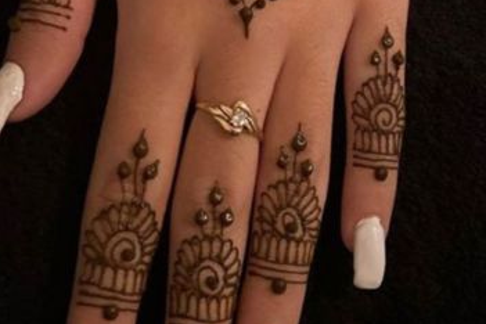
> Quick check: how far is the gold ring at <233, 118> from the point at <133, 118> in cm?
2.4 centimeters.
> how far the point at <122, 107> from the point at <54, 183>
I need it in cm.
2.5 centimeters.
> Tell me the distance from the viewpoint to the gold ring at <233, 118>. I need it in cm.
33.1 centimeters.
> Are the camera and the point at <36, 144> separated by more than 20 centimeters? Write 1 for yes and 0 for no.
1
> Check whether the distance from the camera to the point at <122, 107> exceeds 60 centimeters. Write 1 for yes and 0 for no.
0
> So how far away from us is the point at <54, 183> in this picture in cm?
33.1 centimeters.
